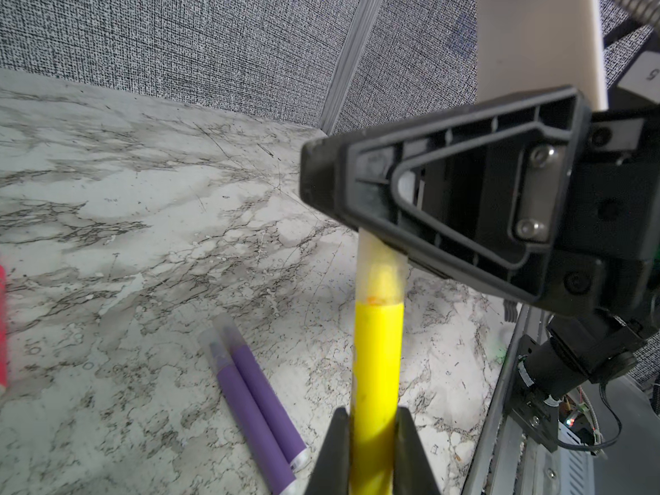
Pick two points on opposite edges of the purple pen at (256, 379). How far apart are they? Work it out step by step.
Real span ≈ 13.2 cm
Edge pixels: (221, 314), (303, 465)
Apparent span = √((303 − 221)² + (465 − 314)²) = 172 px
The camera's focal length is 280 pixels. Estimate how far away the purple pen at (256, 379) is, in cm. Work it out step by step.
Depth = focal length × real span / apparent span = 280 × 13.2 / 172 = 21.5 cm
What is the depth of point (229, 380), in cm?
21.4
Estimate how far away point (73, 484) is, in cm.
15.1
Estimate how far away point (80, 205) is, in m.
0.275
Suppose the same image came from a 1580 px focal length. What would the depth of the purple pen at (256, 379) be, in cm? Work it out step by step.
Depth = focal length × real span / apparent span = 1580 × 13.2 / 172 = 121.3 cm
